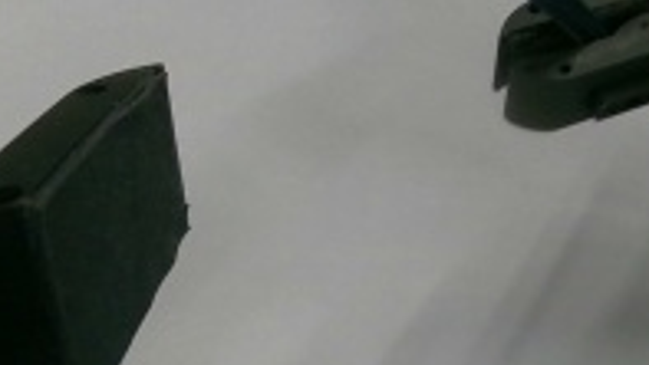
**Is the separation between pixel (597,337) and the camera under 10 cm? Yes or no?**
no

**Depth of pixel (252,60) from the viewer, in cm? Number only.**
29.1

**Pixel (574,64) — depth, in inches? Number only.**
6.4

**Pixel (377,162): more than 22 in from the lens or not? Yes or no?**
no

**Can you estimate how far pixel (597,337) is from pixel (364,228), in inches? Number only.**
3.9

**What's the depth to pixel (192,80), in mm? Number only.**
272

